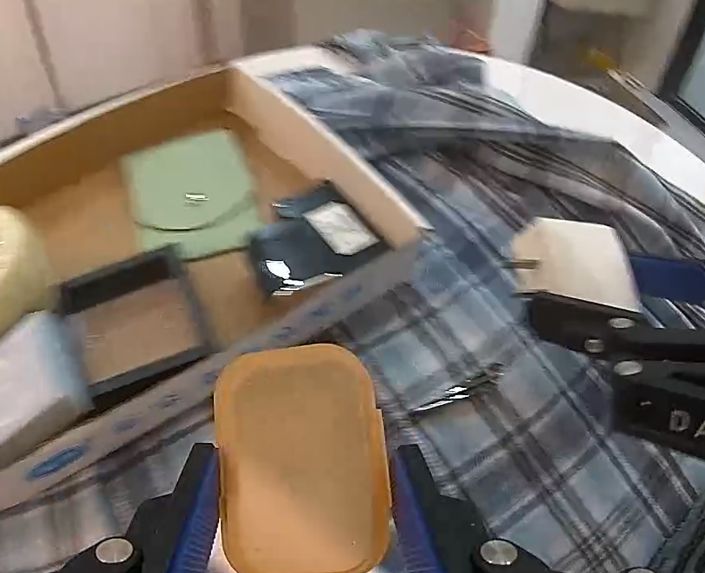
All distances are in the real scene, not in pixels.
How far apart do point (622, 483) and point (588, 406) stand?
0.143 feet

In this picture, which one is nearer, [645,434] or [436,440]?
[645,434]

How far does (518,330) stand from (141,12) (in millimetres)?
1611

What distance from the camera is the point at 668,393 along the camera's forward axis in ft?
0.348

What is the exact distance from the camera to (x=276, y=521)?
11.0 centimetres

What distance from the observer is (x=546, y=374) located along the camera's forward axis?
235 mm

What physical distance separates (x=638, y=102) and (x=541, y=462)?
2.527 metres

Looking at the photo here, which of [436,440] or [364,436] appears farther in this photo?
[436,440]

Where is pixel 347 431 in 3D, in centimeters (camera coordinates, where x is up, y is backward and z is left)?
(-3.6, -12.0, 0.1)

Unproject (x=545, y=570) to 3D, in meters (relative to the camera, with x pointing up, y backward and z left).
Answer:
(-0.046, -0.068, -0.033)

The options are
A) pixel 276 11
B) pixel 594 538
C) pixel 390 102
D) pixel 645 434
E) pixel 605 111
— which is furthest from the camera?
pixel 276 11

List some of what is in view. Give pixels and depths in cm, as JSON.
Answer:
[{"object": "flat tan rounded-rectangle case", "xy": [301, 463], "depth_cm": 11.6}, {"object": "shallow cardboard box", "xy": [178, 406], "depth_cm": 19.5}]

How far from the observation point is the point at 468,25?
1631mm

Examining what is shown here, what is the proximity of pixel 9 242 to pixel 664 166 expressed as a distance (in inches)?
19.51

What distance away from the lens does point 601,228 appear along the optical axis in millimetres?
202

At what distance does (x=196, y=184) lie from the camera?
27.8 cm

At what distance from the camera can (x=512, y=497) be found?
196 millimetres

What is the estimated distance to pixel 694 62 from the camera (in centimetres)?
188.1
